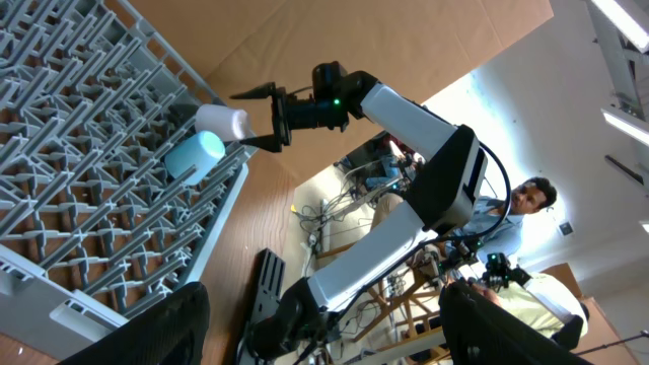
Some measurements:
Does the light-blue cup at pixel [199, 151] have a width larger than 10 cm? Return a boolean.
false

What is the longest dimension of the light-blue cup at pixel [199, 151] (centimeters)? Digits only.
10.1

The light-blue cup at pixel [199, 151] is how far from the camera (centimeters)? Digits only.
55.2

